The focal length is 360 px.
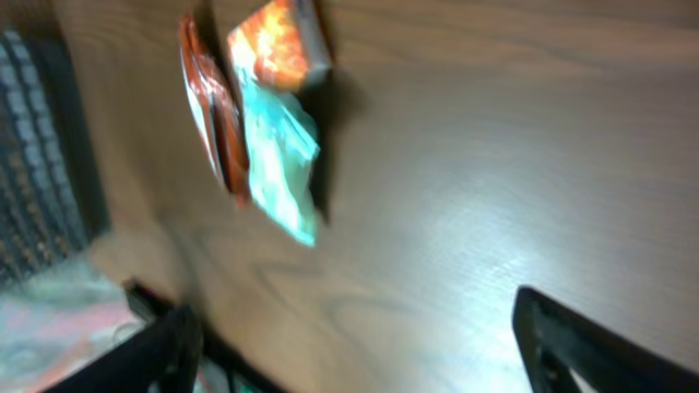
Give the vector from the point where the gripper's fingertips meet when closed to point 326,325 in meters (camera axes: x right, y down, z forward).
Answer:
(-0.019, 0.091, 0.245)

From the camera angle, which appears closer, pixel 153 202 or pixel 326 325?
pixel 326 325

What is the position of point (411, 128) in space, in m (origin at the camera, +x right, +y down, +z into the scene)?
(0.041, -0.042, 0.225)

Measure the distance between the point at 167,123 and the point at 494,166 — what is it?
352mm

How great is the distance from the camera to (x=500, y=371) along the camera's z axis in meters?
0.241

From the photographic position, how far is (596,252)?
0.185 metres

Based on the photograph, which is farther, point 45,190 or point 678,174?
point 45,190

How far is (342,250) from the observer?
0.295 m

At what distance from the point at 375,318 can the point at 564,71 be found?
0.729ft

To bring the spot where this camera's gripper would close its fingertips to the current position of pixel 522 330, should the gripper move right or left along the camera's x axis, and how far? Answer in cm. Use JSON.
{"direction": "right", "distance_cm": 4.5}

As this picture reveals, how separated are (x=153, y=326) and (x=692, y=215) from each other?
0.215 m

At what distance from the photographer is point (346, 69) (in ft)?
0.786

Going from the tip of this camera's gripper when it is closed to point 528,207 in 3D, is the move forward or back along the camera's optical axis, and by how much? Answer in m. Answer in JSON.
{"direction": "forward", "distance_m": 0.104}

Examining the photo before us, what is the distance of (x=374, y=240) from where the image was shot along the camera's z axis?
0.891ft

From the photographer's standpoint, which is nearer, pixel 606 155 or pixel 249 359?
pixel 606 155

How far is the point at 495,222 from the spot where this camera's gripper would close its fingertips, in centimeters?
14.9

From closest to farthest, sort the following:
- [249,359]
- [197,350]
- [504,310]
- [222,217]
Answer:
[197,350]
[504,310]
[222,217]
[249,359]

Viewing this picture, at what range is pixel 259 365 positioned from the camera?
0.443 m

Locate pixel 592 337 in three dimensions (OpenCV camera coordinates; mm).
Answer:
(46, 27, 66)

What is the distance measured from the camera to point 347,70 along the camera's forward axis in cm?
23.9

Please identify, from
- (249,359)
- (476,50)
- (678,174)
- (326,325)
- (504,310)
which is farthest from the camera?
(249,359)

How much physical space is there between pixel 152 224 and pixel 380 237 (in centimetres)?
38.6

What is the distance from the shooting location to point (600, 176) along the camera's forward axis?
0.570ft

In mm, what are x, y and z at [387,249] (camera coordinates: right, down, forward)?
(31, 41, 266)

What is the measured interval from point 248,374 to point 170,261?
0.633 ft

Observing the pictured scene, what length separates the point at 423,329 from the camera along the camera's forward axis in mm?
270

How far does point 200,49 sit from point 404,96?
0.187 m
